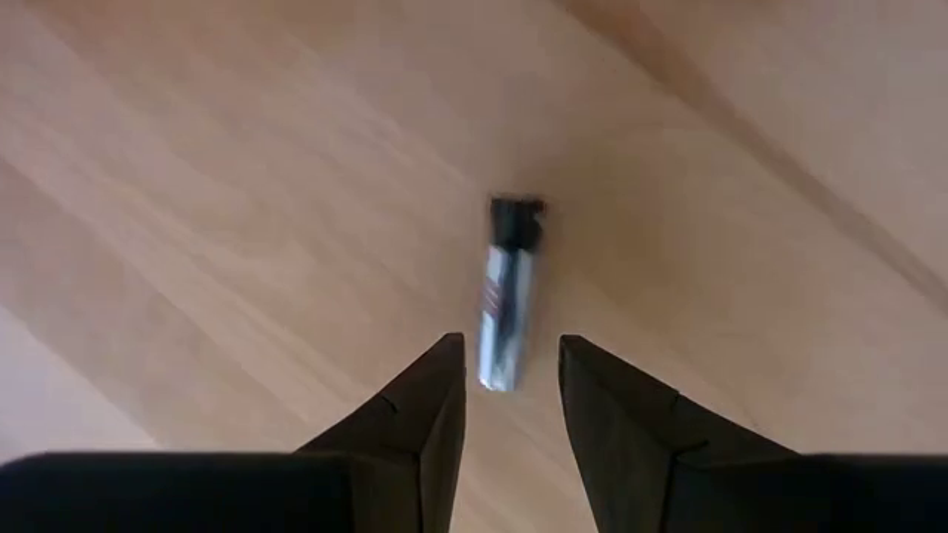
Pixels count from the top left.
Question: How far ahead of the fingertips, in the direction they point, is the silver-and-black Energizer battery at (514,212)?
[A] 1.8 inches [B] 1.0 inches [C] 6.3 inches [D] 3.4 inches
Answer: B

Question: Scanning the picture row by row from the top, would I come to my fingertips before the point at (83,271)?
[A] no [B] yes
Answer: A

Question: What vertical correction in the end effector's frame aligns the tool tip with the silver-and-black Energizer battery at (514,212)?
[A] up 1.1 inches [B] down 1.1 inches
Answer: A

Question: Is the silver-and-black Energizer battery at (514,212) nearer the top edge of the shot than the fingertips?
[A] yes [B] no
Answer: A

